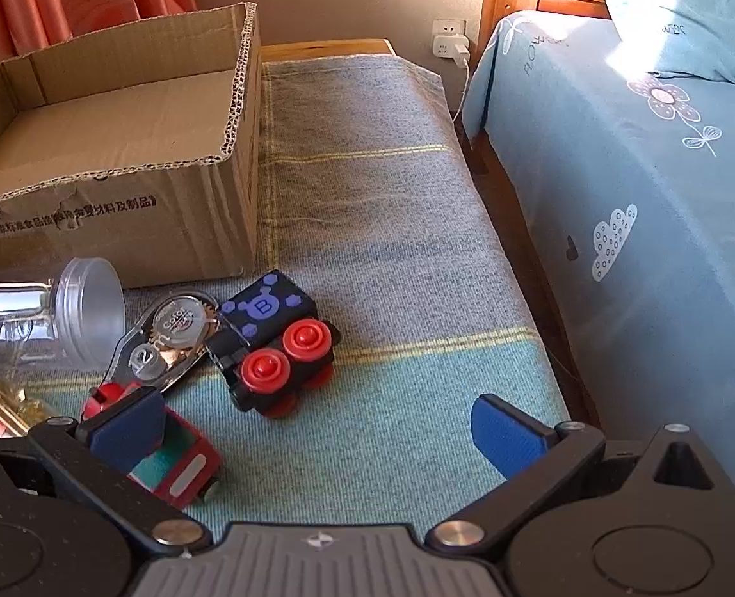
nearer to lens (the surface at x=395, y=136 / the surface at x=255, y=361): the surface at x=255, y=361
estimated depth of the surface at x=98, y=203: 18 centimetres
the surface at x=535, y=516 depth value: 7 centimetres
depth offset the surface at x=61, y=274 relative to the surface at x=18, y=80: -14 centimetres
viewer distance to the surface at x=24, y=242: 19 centimetres
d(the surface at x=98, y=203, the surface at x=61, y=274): 4 centimetres
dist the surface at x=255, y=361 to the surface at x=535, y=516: 14 centimetres
